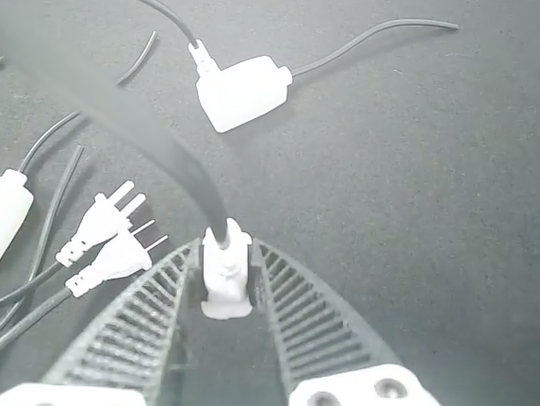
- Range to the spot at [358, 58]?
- roughly 10.8 inches
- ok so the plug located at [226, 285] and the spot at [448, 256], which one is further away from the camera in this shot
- the spot at [448, 256]
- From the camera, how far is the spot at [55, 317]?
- roughly 8.1 inches
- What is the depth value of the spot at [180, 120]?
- roughly 10.0 inches
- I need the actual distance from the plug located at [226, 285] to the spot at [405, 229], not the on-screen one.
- roughly 5.0 inches
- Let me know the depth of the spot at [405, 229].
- roughly 8.7 inches
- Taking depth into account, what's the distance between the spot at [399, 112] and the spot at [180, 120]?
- roughly 5.1 inches
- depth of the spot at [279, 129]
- roughly 9.9 inches
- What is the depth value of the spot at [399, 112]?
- roughly 10.0 inches
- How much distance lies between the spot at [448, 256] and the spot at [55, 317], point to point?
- roughly 7.6 inches
